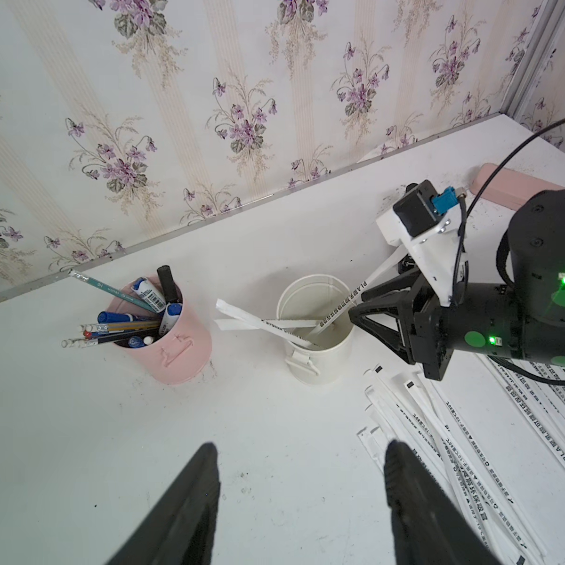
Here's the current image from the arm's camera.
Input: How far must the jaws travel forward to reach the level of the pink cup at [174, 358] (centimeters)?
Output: 23.9 cm
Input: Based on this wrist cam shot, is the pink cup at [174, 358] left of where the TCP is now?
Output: Yes
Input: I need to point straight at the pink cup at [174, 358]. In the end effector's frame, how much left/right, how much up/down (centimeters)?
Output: Left by 16.1 cm and down by 16.5 cm
